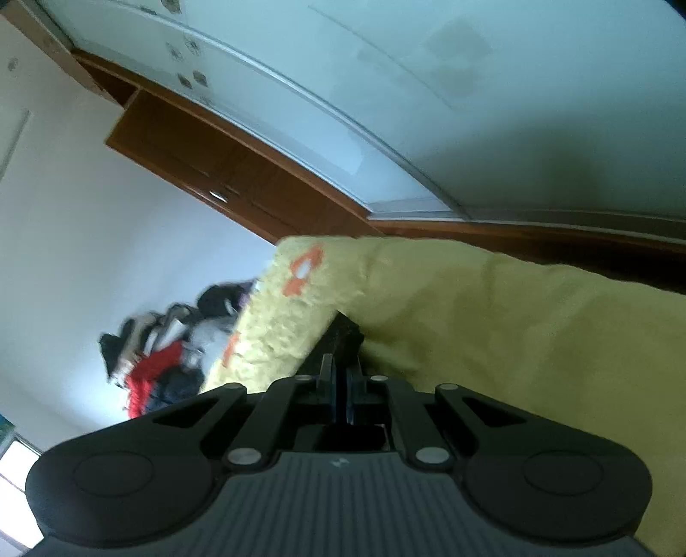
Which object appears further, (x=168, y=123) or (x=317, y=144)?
(x=168, y=123)

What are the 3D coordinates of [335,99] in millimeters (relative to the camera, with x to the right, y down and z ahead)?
(-14, -469, 694)

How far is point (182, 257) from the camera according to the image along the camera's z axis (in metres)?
2.37

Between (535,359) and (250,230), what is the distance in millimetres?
2569

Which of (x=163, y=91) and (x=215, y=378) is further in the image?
(x=163, y=91)

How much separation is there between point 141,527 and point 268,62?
0.88 metres

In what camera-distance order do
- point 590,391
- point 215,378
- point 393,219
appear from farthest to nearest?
point 393,219 > point 215,378 > point 590,391

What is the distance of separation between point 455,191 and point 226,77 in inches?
32.12

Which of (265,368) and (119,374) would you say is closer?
(265,368)

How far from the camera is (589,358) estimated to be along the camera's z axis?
0.09 meters

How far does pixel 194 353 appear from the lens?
2.09 m

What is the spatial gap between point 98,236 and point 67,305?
687 millimetres

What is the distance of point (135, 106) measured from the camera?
1916 millimetres

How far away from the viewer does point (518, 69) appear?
0.32 metres

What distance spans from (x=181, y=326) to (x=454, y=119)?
218.8 centimetres

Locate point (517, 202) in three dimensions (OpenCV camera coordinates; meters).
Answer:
(0.425, -0.210, 0.667)

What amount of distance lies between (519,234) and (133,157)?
274.1 centimetres

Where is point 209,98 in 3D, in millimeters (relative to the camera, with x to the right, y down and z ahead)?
(-573, -833, 1133)

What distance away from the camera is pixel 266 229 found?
2.49 meters

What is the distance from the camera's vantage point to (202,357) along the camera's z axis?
2.03 meters

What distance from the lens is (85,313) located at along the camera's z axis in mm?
2125

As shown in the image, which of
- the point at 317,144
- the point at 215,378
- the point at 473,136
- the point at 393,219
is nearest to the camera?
the point at 473,136

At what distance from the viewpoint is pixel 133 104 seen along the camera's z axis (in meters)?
1.90
